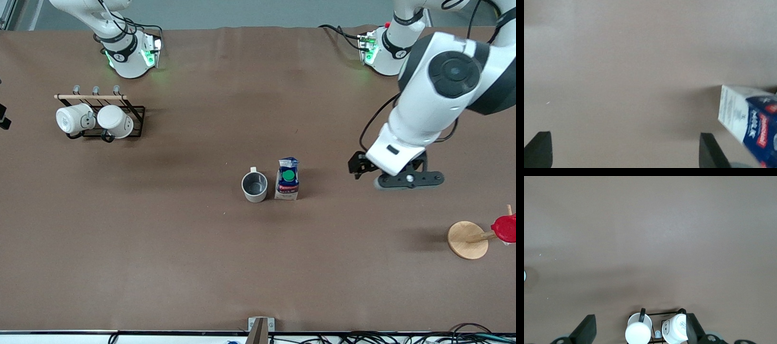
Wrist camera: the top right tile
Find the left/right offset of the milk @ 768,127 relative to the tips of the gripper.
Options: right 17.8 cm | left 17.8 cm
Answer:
right 17.8 cm
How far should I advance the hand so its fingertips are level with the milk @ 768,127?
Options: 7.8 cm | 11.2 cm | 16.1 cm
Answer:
16.1 cm
